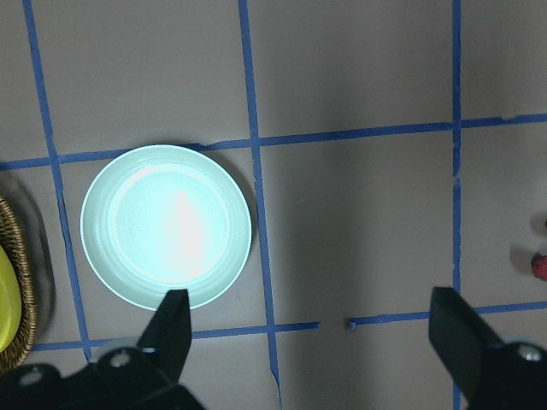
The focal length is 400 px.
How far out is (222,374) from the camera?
521mm

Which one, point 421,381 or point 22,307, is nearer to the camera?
point 22,307

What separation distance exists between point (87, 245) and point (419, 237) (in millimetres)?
397

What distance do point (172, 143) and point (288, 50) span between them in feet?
0.560

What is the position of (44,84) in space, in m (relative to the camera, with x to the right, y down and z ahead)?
(-0.269, -0.135, 0.454)

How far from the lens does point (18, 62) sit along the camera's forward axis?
449 mm

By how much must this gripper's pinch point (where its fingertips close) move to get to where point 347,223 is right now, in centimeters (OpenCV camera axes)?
(7.0, -1.4, 32.9)

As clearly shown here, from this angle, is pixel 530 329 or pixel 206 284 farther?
pixel 530 329

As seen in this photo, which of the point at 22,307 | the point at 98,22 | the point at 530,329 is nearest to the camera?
the point at 98,22

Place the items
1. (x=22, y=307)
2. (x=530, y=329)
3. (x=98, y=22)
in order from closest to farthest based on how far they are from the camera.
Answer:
(x=98, y=22), (x=22, y=307), (x=530, y=329)

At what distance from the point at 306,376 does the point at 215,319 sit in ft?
0.465

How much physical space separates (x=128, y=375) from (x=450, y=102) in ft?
1.538

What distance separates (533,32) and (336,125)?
9.81 inches

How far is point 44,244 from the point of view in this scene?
486 millimetres

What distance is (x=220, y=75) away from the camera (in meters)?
0.456

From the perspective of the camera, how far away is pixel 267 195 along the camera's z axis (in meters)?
0.480

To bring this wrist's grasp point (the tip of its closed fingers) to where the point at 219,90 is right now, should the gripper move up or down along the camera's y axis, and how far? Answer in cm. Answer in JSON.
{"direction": "up", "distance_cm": 16.8}

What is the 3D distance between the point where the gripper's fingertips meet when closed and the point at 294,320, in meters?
0.367

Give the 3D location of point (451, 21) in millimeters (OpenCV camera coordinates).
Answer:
(194, -206, 451)

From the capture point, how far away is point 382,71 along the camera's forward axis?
45.9 cm

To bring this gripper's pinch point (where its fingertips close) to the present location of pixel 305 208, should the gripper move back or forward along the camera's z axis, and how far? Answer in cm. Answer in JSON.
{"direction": "forward", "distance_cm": 32.5}

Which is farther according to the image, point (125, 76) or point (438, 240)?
point (438, 240)

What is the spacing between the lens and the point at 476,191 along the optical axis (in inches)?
19.13

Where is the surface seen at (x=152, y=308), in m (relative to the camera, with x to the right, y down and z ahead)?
(-0.152, 0.125, 0.475)

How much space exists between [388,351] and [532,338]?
7.46 inches

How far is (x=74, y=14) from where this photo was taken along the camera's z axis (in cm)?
44.2

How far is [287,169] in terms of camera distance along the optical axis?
47.6cm
